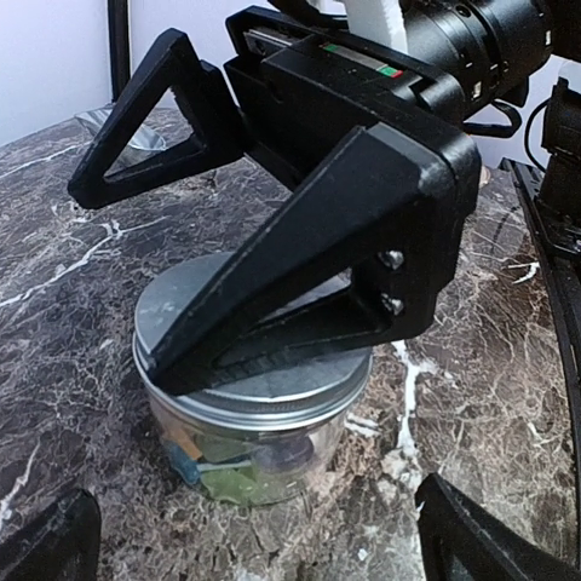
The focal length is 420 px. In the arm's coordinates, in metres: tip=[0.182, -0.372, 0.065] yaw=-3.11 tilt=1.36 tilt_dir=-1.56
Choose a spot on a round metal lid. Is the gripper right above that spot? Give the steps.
Round metal lid: pixel (291, 398)
Spot straight below the gripper: (252, 572)
Gap right in the picture ≈ 0.008 m
Gap up in the picture ≈ 0.026 m
Picture right, in the arm's axes = (cos(yaw), sin(yaw)) = (cos(-3.11), sin(-3.11)) = (-1.000, -0.032)
Picture up, in the arm's axes = (-sin(yaw), cos(yaw)) = (0.032, -1.000)
Move = gap right * picture right + gap up * picture up = 0.008 * (-1.000, -0.032) + 0.026 * (0.032, -1.000) = (-0.007, -0.026) m
Target = tip + move = (0.182, -0.372) + (-0.007, -0.026) = (0.175, -0.398) m
Length of the move = sqrt((-0.007)^2 + (-0.026)^2) = 0.027 m
Lined up (within 0.02 m)? 0.027 >= 0.02, so no
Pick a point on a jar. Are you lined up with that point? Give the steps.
Jar: pixel (253, 441)
Spot straight below the gripper: (252, 572)
Gap right in the picture ≈ -0.001 m
Gap up in the picture ≈ 0.023 m
Picture right, in the arm's axes = (cos(yaw), sin(yaw)) = (cos(-3.11), sin(-3.11)) = (-1.000, -0.032)
Picture up, in the arm's axes = (-sin(yaw), cos(yaw)) = (0.032, -1.000)
Move = gap right * picture right + gap up * picture up = -0.001 * (-1.000, -0.032) + 0.023 * (0.032, -1.000) = (0.002, -0.023) m
Target = tip + move = (0.182, -0.372) + (0.002, -0.023) = (0.184, -0.395) m
Length of the move = sqrt(0.002^2 + (-0.023)^2) = 0.023 m
Lined up (within 0.02 m)? 0.023 >= 0.02, so no
